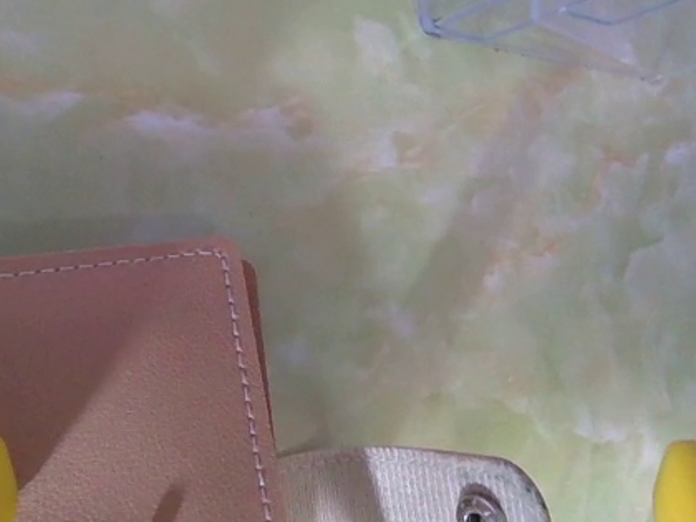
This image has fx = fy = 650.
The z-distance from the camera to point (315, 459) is 0.134 m.
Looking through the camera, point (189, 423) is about 0.110 m away.
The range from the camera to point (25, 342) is 0.098 m.
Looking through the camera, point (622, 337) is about 0.197 m away.
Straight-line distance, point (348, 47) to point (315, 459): 0.093 m.
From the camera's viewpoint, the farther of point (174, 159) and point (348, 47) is point (348, 47).
